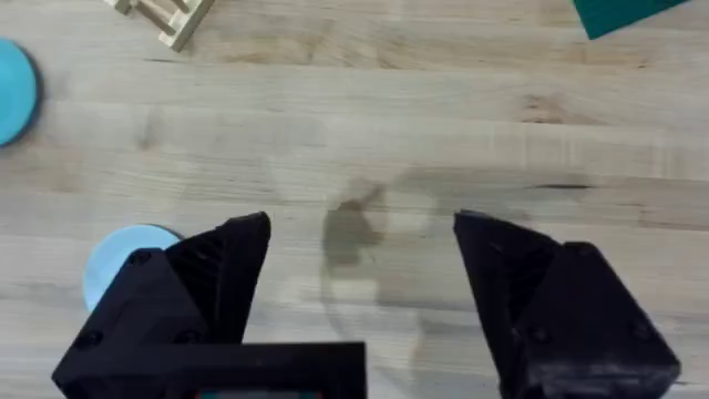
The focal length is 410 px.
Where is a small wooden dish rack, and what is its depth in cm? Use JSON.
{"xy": [175, 21], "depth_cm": 38.4}
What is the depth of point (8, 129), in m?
0.402
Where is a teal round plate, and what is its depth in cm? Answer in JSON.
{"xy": [18, 78], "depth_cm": 40.3}
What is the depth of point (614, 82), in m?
0.373
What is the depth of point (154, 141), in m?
0.399
